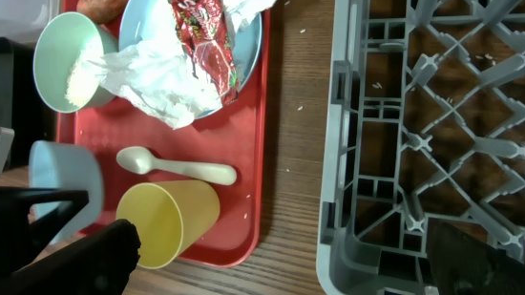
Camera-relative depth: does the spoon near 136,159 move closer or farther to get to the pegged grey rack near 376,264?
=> closer
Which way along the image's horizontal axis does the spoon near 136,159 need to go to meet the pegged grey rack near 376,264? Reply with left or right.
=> right
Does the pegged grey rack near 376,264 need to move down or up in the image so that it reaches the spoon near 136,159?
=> up
